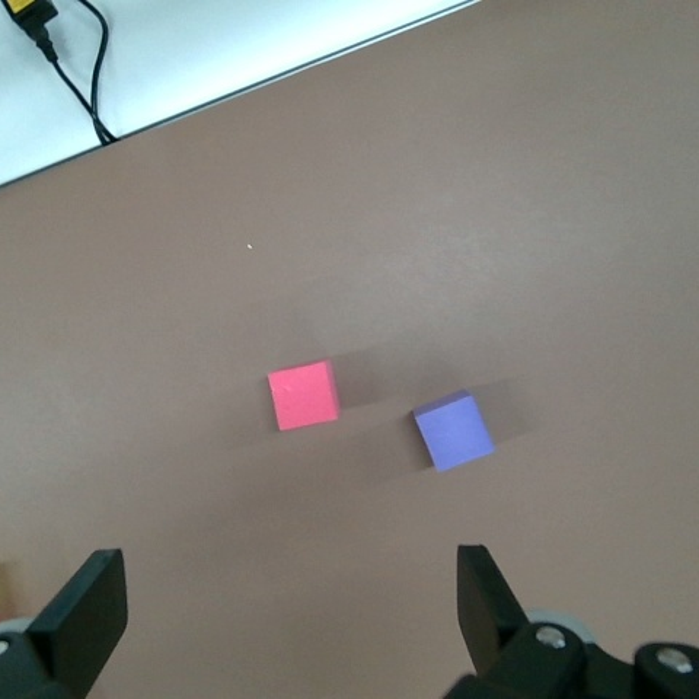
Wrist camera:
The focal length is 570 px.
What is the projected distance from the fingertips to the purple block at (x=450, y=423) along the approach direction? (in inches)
15.1 in

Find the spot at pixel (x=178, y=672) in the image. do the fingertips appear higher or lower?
higher

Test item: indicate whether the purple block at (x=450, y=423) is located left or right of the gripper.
right

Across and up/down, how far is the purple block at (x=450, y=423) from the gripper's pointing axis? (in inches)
5.2 in right, 2.2 in down

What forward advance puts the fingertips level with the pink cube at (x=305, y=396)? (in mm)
401 mm

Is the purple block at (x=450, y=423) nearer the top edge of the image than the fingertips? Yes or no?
yes

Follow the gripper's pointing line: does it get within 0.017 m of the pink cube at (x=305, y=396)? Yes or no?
no

